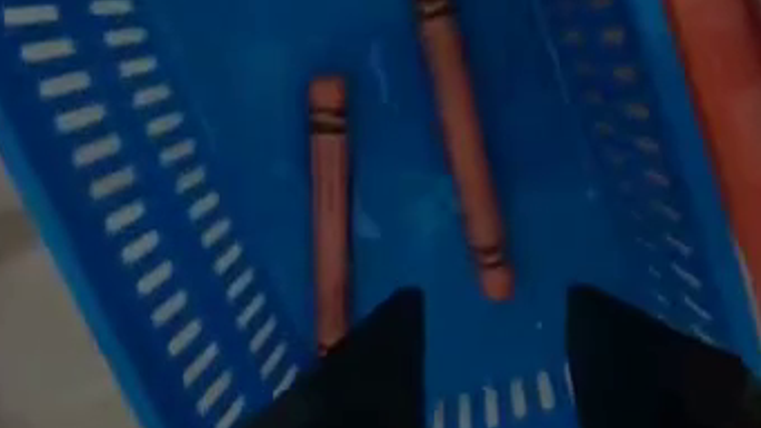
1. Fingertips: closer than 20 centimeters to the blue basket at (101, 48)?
Yes
